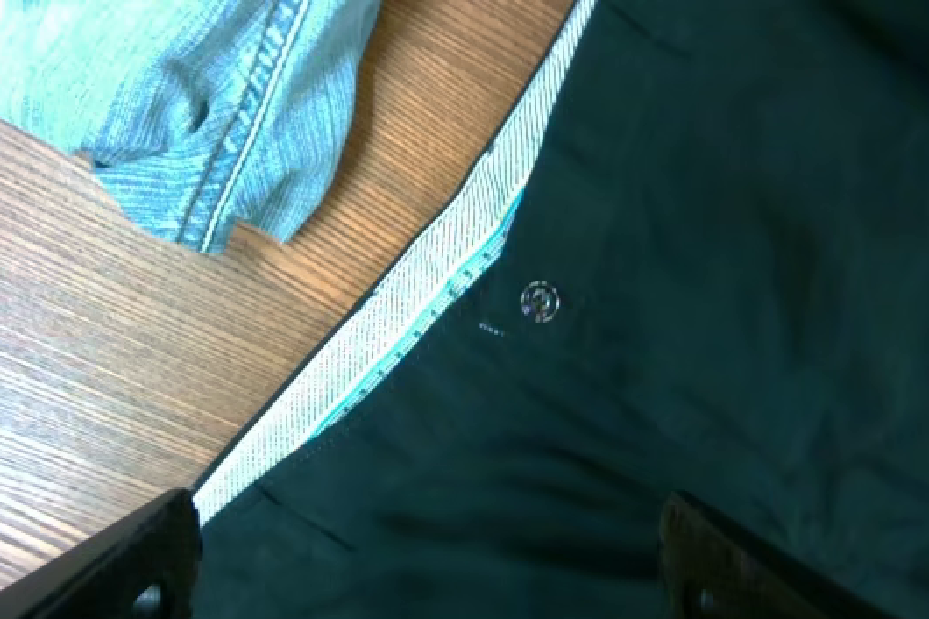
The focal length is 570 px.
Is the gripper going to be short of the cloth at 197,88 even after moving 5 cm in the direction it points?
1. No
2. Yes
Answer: 2.
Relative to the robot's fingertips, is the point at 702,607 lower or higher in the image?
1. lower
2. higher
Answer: 1.
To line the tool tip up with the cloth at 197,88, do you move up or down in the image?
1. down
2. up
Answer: 2.
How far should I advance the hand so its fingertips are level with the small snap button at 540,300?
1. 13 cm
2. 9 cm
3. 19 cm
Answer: 1.
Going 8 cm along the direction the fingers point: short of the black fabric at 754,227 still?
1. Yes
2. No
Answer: 1.
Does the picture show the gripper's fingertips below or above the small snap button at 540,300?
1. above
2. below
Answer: 2.
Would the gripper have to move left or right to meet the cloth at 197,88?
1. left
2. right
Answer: 1.
